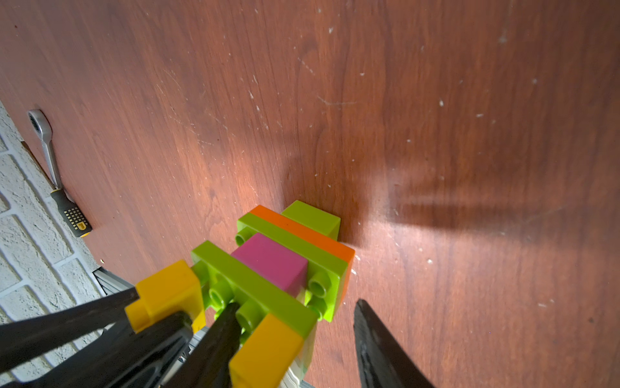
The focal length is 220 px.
> I'm teleoperating. How do I nudge the gripper in its own frame to get to the long lime-green brick at (291, 242)?
0.005 m to the left / 0.019 m up / 0.023 m forward
> I'm teleoperating. How do I nudge the gripper in its own frame to get to the pink block?
0.013 m to the left / 0.018 m up / 0.011 m forward
> I'm teleoperating. How do I nudge the gripper in its own frame to get to the small lime-green brick at (312, 217)?
0.007 m to the right / 0.017 m up / 0.046 m forward
